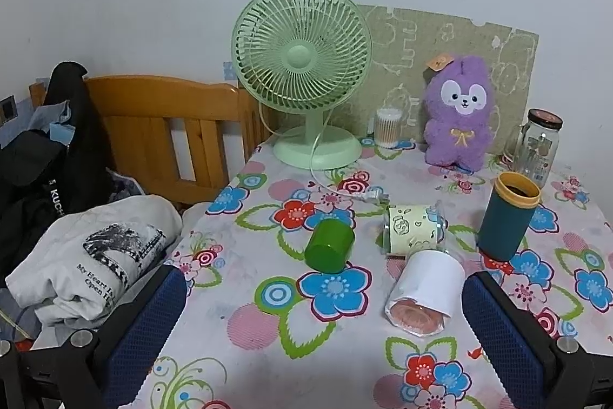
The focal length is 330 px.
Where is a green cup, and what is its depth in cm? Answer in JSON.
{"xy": [514, 199], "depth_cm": 35.0}
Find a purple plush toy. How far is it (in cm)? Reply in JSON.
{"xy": [458, 97], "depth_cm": 57.9}
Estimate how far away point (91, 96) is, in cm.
80.3
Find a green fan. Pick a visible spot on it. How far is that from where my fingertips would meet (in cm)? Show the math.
Where the fingertips would meet: at (320, 260), depth: about 13.1 cm
Green fan: at (301, 43), depth: about 46.0 cm
Forward = object depth - fingertip depth = 46.0 - 13.1 = 32.9 cm
Right of the fingertips: about -2.8 cm
Down from the fingertips: about -22.5 cm
Straight-line distance = sqrt(forward^2 + right^2 + down^2) = sqrt(32.9^2 + (-2.8)^2 + (-22.5)^2) = 40.0 cm
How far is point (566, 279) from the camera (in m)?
0.353
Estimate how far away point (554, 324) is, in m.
0.295
